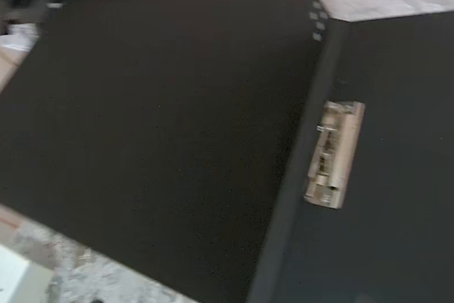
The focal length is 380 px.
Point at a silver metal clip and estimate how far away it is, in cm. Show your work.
Position in the image: (338, 126)
Endpoints: (321, 205), (344, 102)
Size in the image = √((344 − 321)² + (205 − 102)²) = 106 px
Actual size ≈ 9.7 cm
Depth = focal length × actual size ÷ size in the image = 380 × 9.7 ÷ 106 = 34.8 cm
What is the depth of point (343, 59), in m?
0.405
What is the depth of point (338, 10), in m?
0.452
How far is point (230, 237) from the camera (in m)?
0.305
